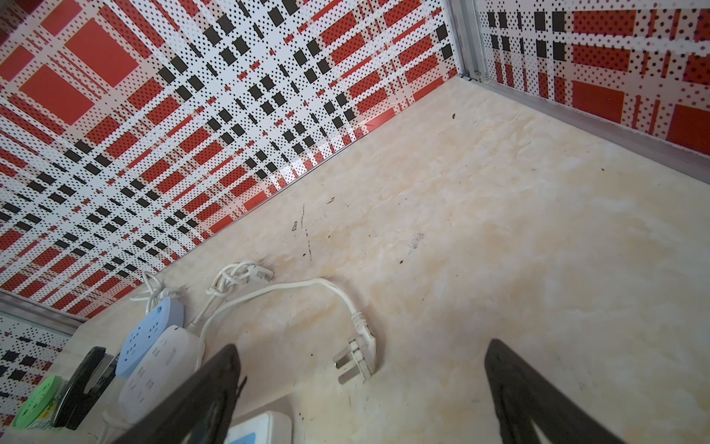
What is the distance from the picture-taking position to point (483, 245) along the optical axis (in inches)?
9.22

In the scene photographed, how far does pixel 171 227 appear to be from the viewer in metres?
0.630

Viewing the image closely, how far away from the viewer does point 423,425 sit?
0.568 feet

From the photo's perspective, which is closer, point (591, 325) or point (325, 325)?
point (591, 325)

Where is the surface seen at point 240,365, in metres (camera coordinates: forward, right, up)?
(0.098, -0.047, -0.055)

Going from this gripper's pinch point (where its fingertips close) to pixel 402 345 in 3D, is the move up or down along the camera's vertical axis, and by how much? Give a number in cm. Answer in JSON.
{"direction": "down", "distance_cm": 5.3}

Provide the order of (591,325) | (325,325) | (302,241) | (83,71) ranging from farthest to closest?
1. (83,71)
2. (302,241)
3. (325,325)
4. (591,325)

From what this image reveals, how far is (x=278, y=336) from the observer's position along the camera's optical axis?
0.957 feet

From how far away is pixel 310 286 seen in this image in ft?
1.040

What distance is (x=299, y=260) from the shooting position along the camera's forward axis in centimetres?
36.2

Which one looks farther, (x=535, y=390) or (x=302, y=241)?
(x=302, y=241)

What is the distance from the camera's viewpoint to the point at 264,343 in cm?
29.7

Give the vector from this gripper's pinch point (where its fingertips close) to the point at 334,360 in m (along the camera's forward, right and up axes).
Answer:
(0.117, -0.020, -0.064)

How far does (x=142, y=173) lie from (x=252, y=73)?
1.062 ft

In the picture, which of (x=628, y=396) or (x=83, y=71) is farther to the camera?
(x=83, y=71)

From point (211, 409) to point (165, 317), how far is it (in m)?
0.425

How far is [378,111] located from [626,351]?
0.509 metres

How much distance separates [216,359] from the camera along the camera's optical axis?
8.2 cm

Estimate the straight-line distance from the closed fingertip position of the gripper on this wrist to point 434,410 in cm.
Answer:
12.5

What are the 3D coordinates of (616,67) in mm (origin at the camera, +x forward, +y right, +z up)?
(266, 277, 150)

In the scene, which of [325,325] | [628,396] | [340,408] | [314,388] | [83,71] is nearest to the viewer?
[628,396]

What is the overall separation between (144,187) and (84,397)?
14.67 inches

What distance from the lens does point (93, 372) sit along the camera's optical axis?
0.406 meters

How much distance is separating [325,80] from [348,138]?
0.119m

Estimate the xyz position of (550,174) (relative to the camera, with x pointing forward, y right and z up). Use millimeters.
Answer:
(245, 188, 39)

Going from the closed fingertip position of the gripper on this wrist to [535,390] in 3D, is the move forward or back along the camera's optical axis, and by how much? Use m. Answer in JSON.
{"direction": "back", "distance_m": 0.025}

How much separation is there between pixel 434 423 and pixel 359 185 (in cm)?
30.1
